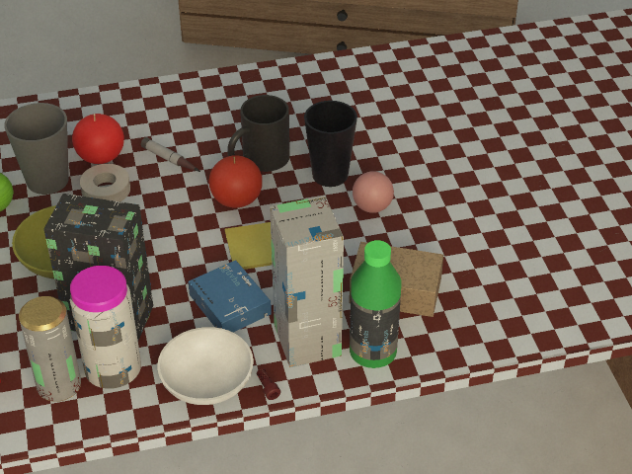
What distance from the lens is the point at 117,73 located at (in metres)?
3.241

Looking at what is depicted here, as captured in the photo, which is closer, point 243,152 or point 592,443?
point 243,152

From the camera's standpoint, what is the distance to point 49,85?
126.17 inches

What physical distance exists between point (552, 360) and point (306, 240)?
1.213ft

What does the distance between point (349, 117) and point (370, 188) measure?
0.114m

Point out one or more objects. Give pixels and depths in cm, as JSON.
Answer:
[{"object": "bottle", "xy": [374, 308], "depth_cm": 142.9}, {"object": "bolt", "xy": [269, 385], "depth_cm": 146.0}]

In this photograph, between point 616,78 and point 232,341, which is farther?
point 616,78

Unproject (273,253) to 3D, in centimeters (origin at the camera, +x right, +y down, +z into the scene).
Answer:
(-5.1, 1.9, 145.3)

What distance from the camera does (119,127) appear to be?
1.758 metres

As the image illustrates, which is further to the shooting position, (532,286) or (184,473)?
(184,473)

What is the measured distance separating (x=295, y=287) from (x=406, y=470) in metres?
1.026

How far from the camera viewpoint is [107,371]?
145.1 centimetres

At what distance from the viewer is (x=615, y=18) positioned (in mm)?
2040

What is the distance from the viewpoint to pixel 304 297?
1424 millimetres

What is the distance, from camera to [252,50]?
3313mm

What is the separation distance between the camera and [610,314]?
5.136 ft

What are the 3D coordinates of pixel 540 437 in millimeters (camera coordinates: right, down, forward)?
(435, 390, 2393)

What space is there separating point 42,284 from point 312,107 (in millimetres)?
436
